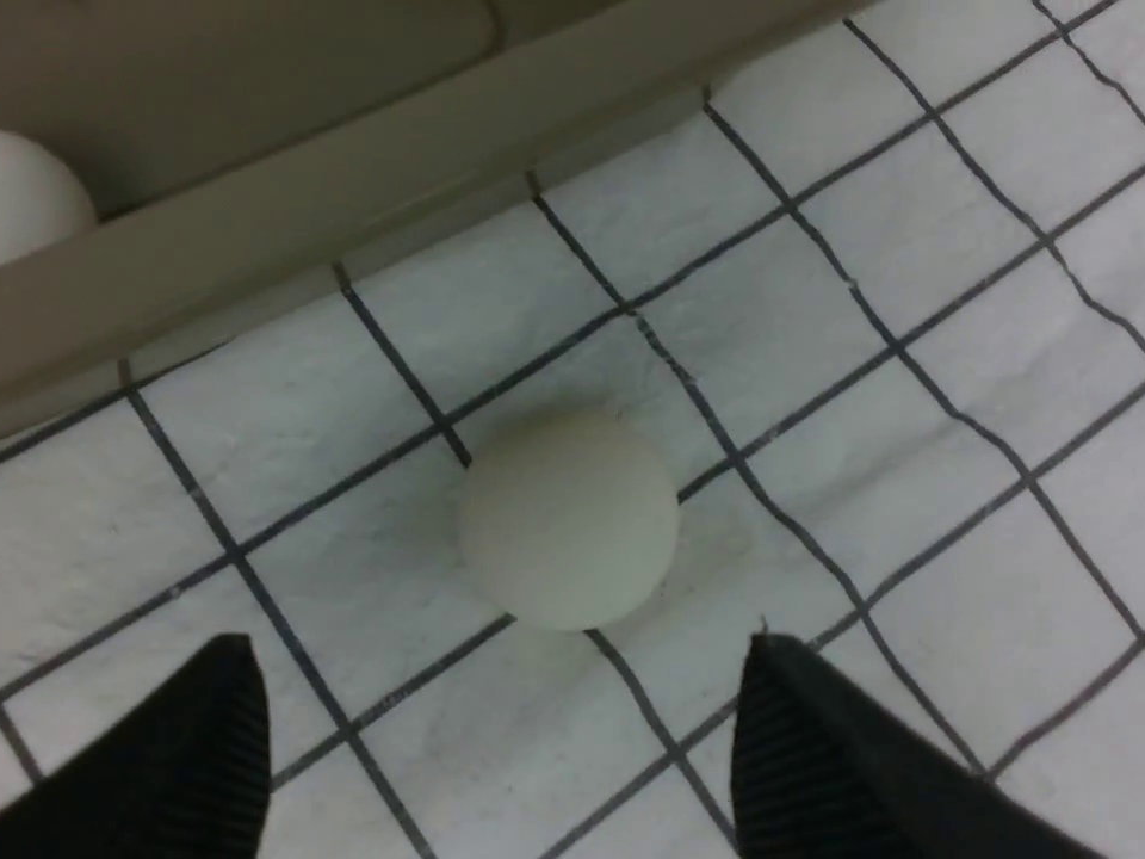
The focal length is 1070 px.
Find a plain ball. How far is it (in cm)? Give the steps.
Position in the image: (567, 502)
Opposite edges: (568, 414), (568, 629)
Apparent size = 629 - 414 = 215 px
Actual size ≈ 3.9 cm
Depth = focal length * actual size / apparent size = 1070 * 3.9 / 215 = 19.4 cm
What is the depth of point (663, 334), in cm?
23.3
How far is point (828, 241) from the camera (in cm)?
24.7
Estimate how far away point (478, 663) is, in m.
0.204
